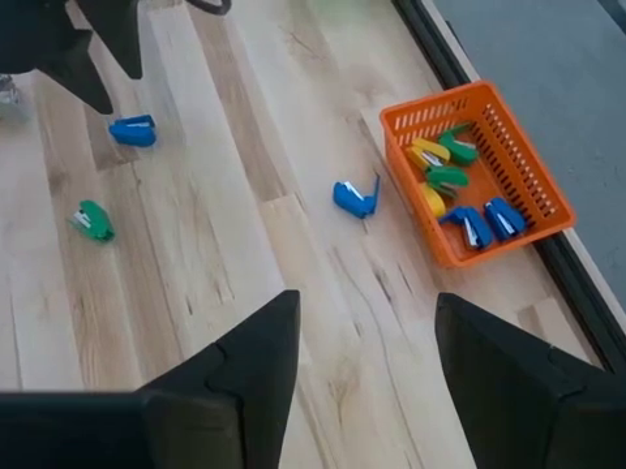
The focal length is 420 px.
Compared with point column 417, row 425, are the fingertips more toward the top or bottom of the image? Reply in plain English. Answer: The fingertips are closer to the top edge than point column 417, row 425.
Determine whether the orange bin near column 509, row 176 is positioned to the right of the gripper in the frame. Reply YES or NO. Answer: YES
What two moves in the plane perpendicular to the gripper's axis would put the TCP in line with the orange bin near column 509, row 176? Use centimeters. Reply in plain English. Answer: The sideways and vertical offset from the gripper's axis to the orange bin near column 509, row 176 is 15.5 cm to the right and 3.0 cm down.
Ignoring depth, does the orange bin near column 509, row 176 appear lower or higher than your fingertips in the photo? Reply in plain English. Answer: The orange bin near column 509, row 176 is higher in the photo.
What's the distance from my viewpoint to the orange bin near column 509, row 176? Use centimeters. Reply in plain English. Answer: The distance between the camera and the orange bin near column 509, row 176 comes out to 39.1 cm.
